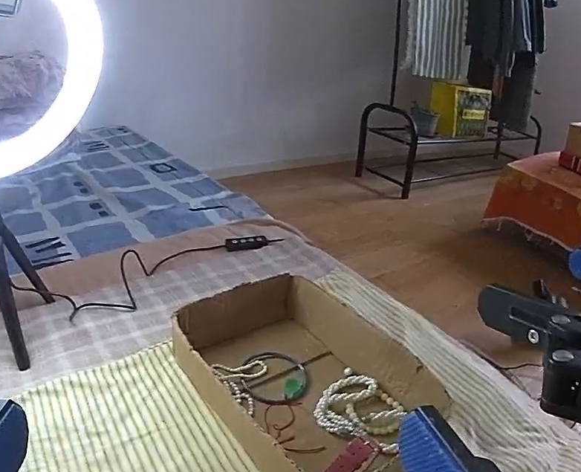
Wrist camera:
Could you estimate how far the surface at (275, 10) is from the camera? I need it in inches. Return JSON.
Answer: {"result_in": 73.4}
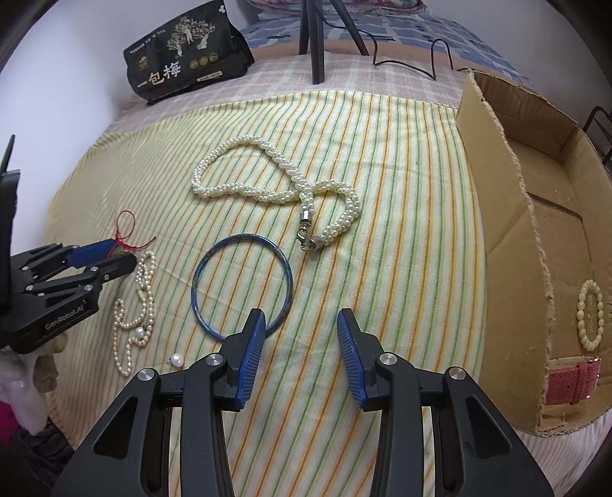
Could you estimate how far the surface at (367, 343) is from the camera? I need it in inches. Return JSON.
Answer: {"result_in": 3.5}
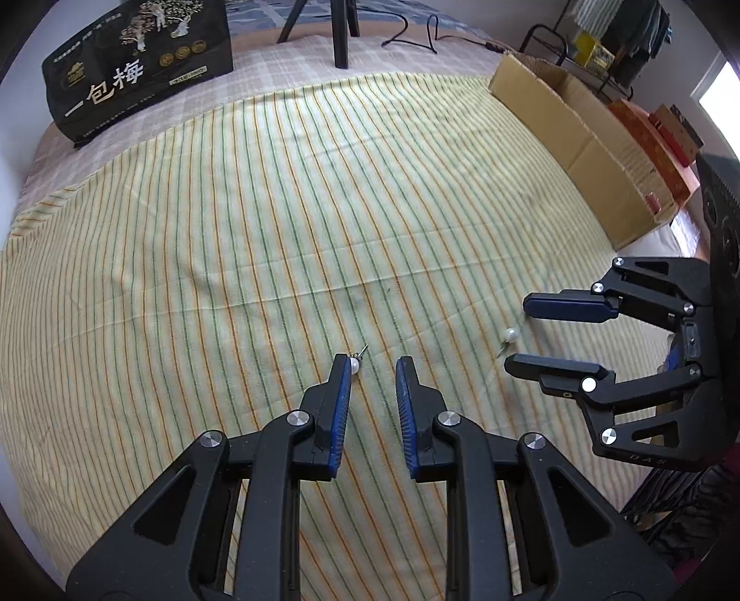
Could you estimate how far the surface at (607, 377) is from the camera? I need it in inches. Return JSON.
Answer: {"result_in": 3.7}
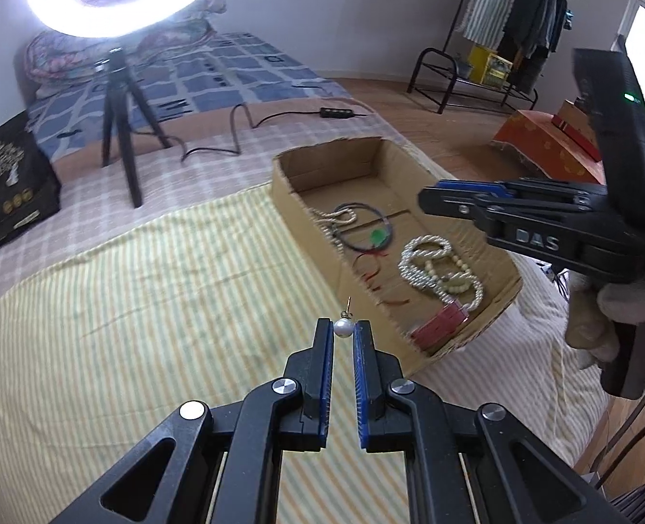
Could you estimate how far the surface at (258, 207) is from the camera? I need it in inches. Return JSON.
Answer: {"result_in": 13.2}
